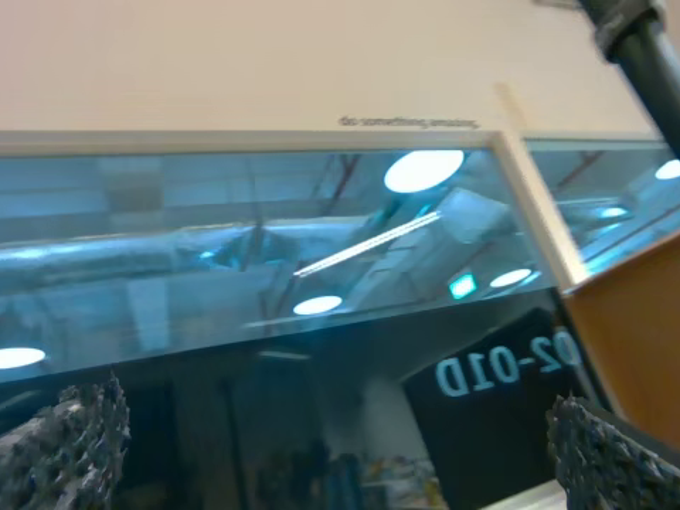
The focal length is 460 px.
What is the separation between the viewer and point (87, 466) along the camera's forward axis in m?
0.085

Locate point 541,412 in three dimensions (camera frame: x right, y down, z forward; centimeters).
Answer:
(47.6, 37.3, 107.1)

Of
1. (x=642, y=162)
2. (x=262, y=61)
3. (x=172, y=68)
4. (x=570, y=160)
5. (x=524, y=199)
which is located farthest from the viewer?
(x=642, y=162)

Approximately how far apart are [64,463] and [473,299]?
3.984ft

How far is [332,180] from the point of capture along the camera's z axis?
4.121 ft

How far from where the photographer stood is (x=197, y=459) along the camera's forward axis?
0.823 metres

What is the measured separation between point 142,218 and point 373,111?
0.664 m

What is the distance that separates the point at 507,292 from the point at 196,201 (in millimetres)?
838

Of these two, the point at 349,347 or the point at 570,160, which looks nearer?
the point at 349,347

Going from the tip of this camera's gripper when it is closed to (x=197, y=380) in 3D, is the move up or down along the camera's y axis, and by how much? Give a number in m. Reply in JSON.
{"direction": "down", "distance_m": 0.209}

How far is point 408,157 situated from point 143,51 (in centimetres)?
73.6

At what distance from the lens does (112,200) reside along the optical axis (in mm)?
1059

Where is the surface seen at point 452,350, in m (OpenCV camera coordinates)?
(0.267, 0.227, 1.085)

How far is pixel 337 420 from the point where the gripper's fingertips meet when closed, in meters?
0.885

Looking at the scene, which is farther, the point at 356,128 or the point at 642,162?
the point at 642,162

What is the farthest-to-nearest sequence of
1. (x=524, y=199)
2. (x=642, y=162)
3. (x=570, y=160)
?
(x=642, y=162)
(x=570, y=160)
(x=524, y=199)

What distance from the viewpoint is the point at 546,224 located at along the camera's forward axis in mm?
1286

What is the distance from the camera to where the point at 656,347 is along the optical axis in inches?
39.02

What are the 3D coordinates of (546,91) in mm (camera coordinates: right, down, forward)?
(725, -575, 1598)

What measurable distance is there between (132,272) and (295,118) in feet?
1.771

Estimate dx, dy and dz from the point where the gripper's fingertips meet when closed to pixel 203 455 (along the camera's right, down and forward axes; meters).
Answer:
(-0.247, 0.328, 0.734)

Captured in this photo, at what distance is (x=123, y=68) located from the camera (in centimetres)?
104.9

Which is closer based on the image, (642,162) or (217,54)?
(217,54)

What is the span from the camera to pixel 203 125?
1.058m

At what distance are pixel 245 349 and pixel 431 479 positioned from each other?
18.15 inches

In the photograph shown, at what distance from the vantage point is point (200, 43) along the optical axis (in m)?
1.163

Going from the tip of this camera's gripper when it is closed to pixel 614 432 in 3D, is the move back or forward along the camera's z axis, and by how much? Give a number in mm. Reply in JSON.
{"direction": "back", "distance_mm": 20}
